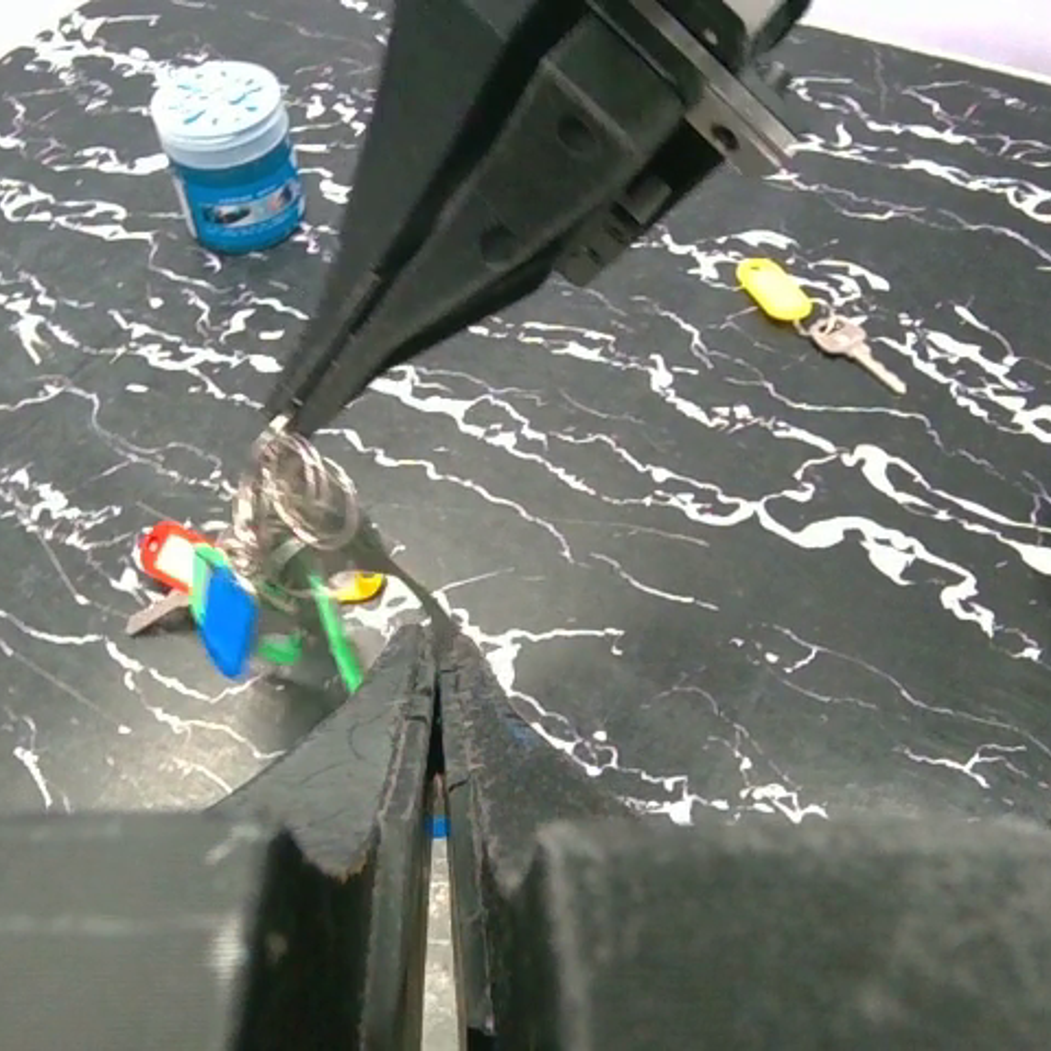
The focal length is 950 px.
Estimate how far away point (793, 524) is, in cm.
39.1
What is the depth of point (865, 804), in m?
0.324
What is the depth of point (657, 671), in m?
0.356
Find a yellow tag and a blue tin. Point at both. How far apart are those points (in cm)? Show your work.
Yellow tag: at (774, 290), depth ≈ 46.0 cm
Blue tin: at (220, 110), depth ≈ 45.5 cm
Gap in the image plane ≈ 28.2 cm
Depth gap = 46.0 − 45.5 = 0.5 cm
Distance = √(gap in the image plane² + depth gap²) = √(28.2² + 0.5²) = 28.2 cm
